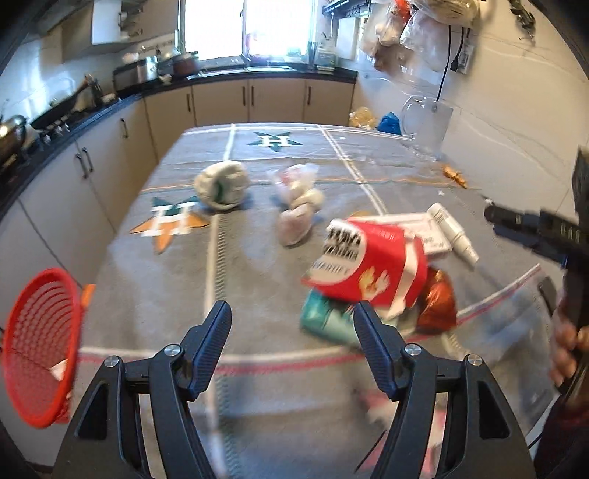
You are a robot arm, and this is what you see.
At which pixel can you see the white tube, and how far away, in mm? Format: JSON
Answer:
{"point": [452, 231], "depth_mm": 235}
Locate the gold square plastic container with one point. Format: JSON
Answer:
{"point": null}
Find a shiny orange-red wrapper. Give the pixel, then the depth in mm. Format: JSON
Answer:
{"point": [437, 301], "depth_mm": 159}
